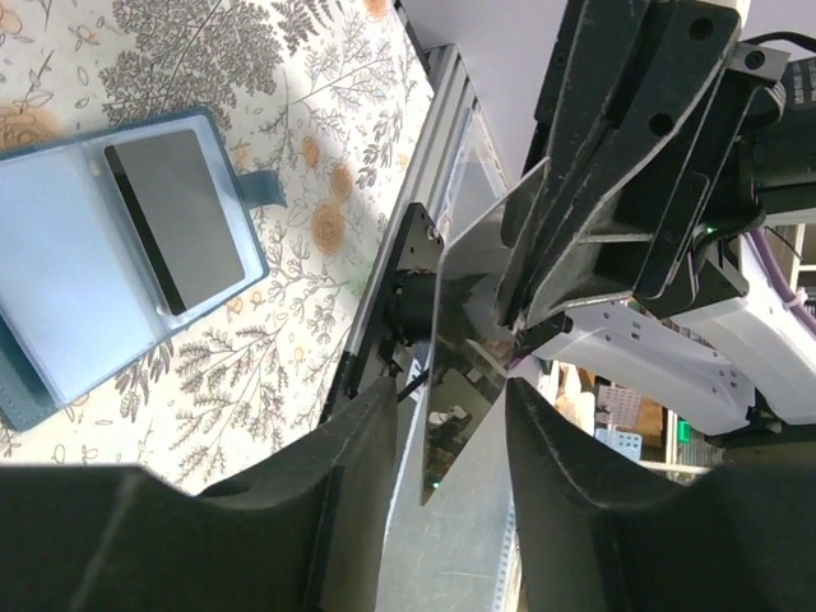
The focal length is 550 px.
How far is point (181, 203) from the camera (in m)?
0.28
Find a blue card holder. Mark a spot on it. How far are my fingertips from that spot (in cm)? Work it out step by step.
Where the fingertips would meet: pixel (452, 381), depth ≈ 14.9 cm
Blue card holder: pixel (38, 287), depth ≈ 21.9 cm
Forward = object depth - fingertip depth = 21.9 - 14.9 = 7.0 cm
Right of the fingertips ≈ -16.8 cm
Down from the fingertips ≈ -2.9 cm
Total distance = √(forward² + right² + down²) = √(7.0² + (-16.8)² + (-2.9)²) = 18.4 cm
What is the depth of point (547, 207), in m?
0.17
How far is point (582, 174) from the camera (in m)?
0.17
